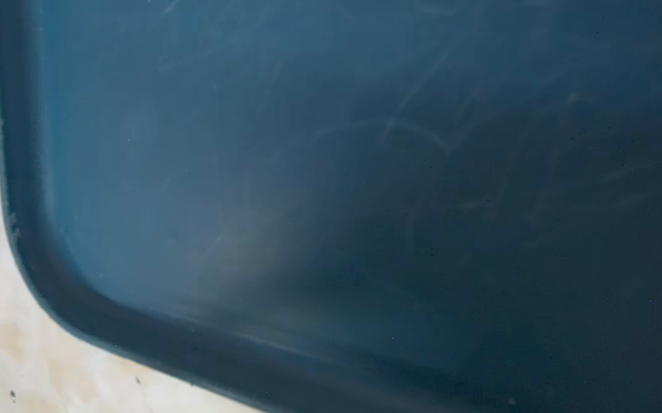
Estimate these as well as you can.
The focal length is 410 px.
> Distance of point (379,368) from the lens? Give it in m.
0.096 m
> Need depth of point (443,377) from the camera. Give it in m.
0.093 m
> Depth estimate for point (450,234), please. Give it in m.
0.090 m
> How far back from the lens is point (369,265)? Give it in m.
0.094 m
